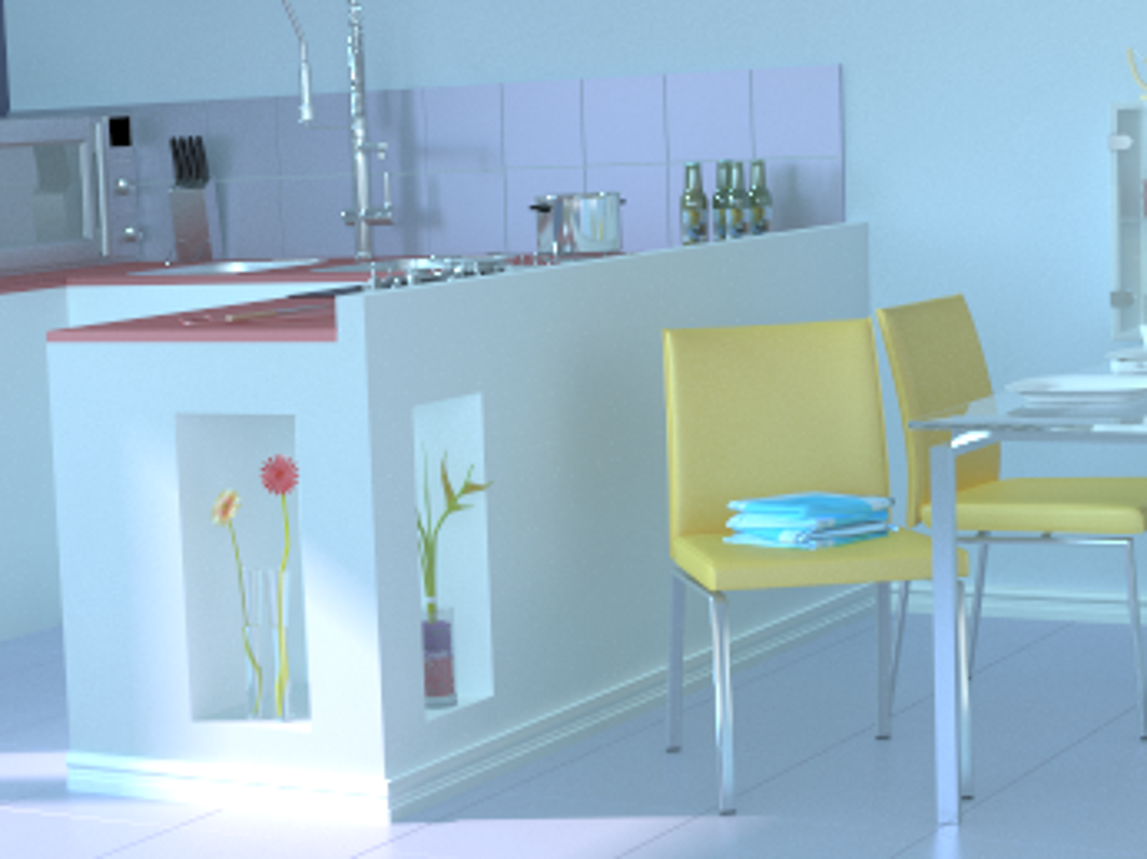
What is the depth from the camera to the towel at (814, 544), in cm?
459.0
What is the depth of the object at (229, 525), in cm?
464.3
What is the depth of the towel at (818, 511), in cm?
458.7
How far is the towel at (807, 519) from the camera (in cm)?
458.6
